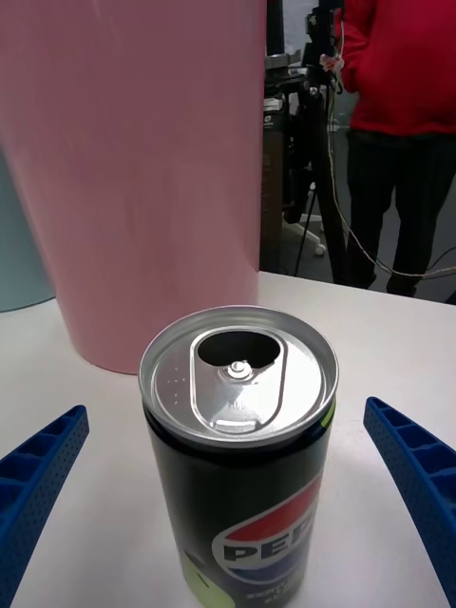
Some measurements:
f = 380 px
please estimate depth for pixel 216,413
Reply in plain English. Answer: The depth of pixel 216,413 is 86 mm.
Out of pixel 436,69 and pixel 427,192, which is closer in? Reply in plain English. Answer: Looking at pixel 436,69 and pixel 427,192, the camera sits closer to pixel 436,69.
I need to know: is pixel 104,168 over 70 mm from the camera? Write 1 for yes and 0 for no. Answer: 1
Which is closer to the camera if you compare pixel 285,110 and pixel 59,378? Reply in plain English. Answer: Out of pixel 285,110 and pixel 59,378, closest to the camera is pixel 59,378.
What is the distance between the camera and pixel 44,29? Reply in plain English. Answer: The z-distance from the camera to pixel 44,29 is 140 mm.
need distance pixel 59,378 to pixel 104,168
Reply in plain English. Answer: The vector from pixel 59,378 to pixel 104,168 has a length of 144 mm.
In three-dimensional space, how far apart are pixel 44,29 and pixel 427,192? Reply in plain English. Answer: Taking depth into account, pixel 44,29 and pixel 427,192 are 1460 mm apart.
